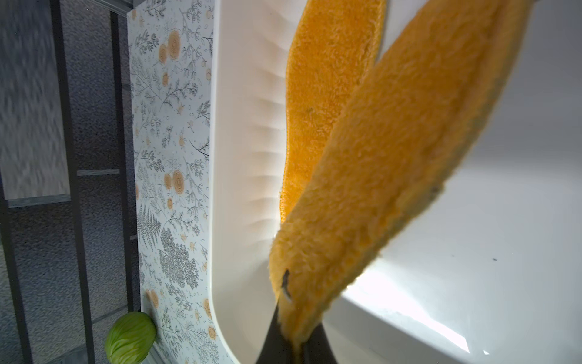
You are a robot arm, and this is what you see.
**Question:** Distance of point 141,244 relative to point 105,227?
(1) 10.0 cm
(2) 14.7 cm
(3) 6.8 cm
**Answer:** (1)

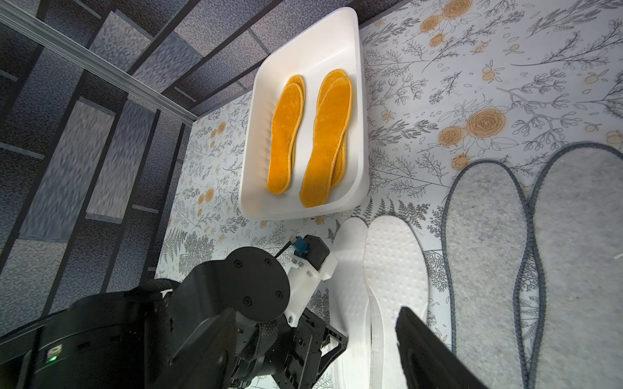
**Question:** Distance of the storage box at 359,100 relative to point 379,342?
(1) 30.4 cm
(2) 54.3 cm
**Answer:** (1)

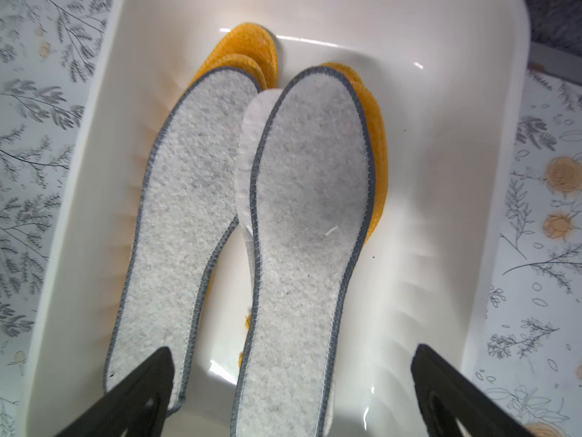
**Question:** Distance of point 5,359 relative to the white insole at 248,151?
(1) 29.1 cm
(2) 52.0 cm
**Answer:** (1)

